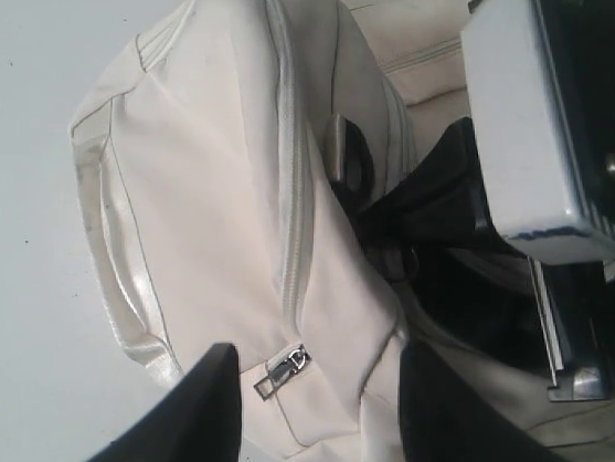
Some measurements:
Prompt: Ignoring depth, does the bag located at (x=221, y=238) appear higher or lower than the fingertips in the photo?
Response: Higher.

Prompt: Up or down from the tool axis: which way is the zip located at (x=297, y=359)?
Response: Down.

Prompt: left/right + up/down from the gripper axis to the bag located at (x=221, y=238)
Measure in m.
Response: 0.054 m left, 0.039 m down.

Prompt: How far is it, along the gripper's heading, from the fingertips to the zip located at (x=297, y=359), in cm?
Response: Roughly 15.4 cm.

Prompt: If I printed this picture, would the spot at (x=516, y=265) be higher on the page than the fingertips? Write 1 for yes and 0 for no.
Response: 1.

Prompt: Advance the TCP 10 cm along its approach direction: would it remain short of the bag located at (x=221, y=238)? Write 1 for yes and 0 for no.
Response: 1

